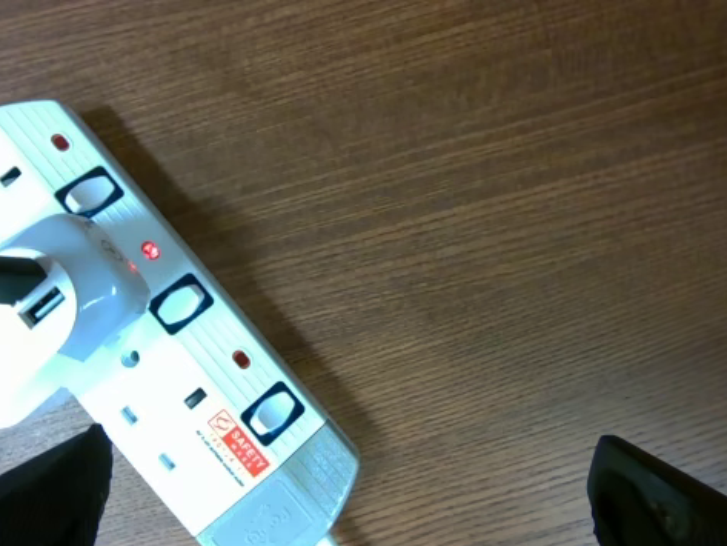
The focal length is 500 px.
my fingertips and the white adapter near (237, 448), less than 21cm apart? Write 1 for yes and 0 for no.
1
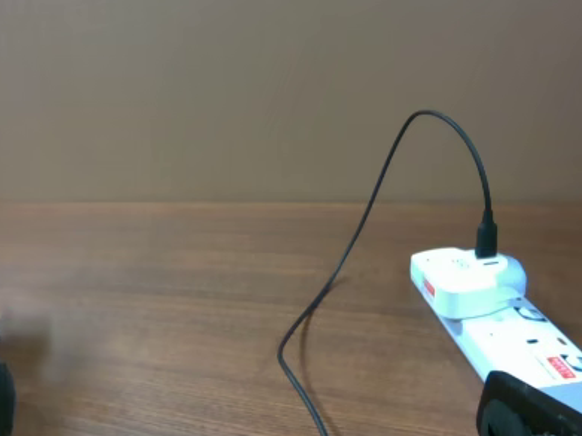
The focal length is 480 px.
my fingertips and the white adapter near (471, 286), less than 18cm apart? Write 1 for yes and 0 for no.
0
